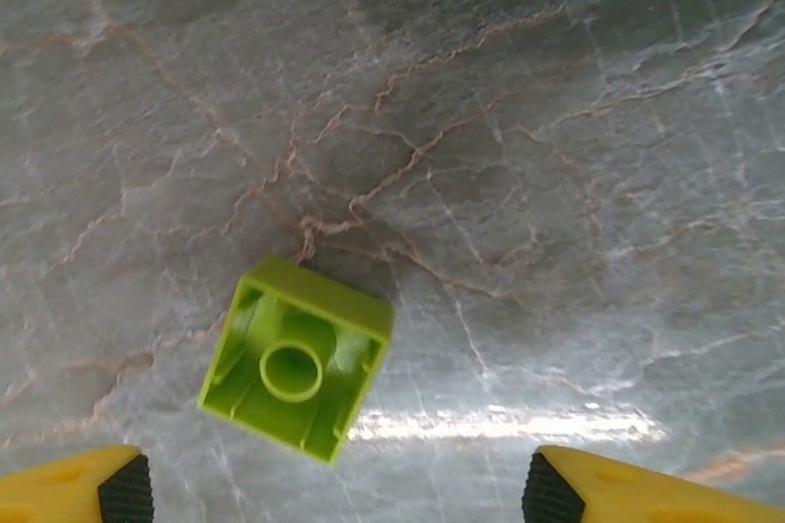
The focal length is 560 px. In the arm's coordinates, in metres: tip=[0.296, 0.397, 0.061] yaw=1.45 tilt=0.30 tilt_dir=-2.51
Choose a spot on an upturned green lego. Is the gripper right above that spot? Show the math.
Upturned green lego: pixel (297, 379)
Where the gripper would land: (356, 415)
Gap right in the image ≈ -0.014 m
Gap up in the image ≈ 0.004 m
Image right, in the arm's axes = (cos(yaw), sin(yaw)) = (cos(1.45), sin(1.45)) = (0.121, 0.993)
Image up, in the arm's axes = (-sin(yaw), cos(yaw)) = (-0.993, 0.121)
Move = gap right × image right + gap up × image up = -0.014 × (0.121, 0.993) + 0.004 × (-0.993, 0.121) = (-0.006, -0.013) m
Target = tip + move = (0.296, 0.397) + (-0.006, -0.013) = (0.290, 0.384) m
Length of the move = √((-0.006)² + (-0.013)²) = 0.014 m
Lined up (within 0.02 m)? 0.014 < 0.02, so yes
